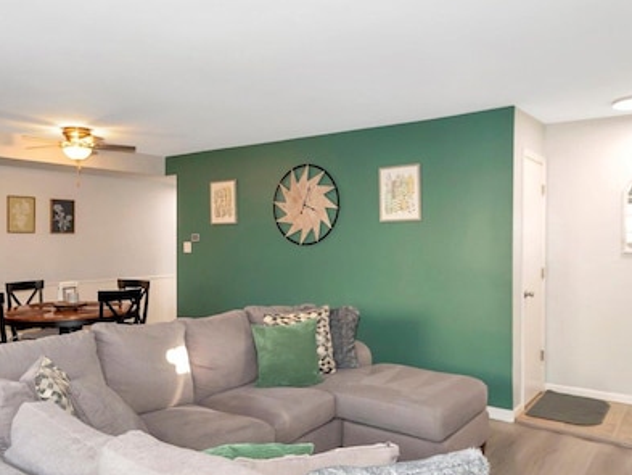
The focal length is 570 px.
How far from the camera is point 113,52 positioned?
9.87 ft

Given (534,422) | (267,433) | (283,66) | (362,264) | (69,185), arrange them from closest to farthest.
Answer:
(267,433) → (283,66) → (534,422) → (362,264) → (69,185)

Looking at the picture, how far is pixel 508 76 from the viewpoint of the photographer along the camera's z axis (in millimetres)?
3591

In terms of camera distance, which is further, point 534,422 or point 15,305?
point 15,305

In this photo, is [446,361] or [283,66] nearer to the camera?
[283,66]

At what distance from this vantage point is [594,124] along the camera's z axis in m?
4.98

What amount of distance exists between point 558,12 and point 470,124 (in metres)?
2.02

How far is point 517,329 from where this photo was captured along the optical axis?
4.45 m

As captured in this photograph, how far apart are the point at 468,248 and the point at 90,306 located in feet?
11.2

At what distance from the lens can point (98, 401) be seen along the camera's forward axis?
80.3 inches

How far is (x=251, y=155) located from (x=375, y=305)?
2130 mm

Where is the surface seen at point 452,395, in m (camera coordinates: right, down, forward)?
(0.79, 0.92, 3.32)

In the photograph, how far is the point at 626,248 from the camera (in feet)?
15.9

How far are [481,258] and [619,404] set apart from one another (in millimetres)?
1700

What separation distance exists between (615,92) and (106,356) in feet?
12.1

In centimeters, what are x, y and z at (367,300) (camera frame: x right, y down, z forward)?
(46, 58, 519)

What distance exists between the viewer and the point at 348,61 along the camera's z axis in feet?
10.7

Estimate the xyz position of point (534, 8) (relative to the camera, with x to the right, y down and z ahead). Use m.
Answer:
(0.94, -0.99, 2.56)

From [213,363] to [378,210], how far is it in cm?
239

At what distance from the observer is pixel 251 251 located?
6.05 meters

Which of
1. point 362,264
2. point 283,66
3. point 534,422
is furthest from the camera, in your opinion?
point 362,264

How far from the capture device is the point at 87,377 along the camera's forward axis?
8.15 feet
